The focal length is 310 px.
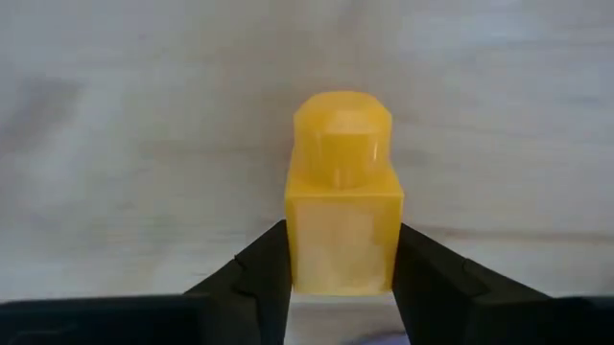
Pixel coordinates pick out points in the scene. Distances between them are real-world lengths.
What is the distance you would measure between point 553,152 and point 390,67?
0.282ft

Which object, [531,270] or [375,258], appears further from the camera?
[531,270]

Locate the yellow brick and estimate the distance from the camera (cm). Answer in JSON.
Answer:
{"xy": [342, 216], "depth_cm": 8.4}

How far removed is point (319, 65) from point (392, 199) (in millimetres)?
53

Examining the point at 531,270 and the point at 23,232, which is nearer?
the point at 23,232

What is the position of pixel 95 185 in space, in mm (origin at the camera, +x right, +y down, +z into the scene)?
(-78, 4, 112)

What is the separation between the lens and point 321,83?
108 millimetres

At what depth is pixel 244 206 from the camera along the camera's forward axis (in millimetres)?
124

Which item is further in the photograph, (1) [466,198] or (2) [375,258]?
(1) [466,198]

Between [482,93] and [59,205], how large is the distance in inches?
6.45

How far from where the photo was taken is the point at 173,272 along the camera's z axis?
13.3 cm

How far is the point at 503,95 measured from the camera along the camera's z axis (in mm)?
119

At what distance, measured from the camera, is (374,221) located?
0.278 feet

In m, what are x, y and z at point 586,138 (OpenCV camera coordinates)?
(0.120, -0.016, 0.133)

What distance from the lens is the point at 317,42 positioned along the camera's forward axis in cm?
10.2

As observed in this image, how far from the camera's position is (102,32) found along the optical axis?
9.3cm

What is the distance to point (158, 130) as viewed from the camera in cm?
10.7

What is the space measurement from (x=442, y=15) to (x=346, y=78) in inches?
1.49
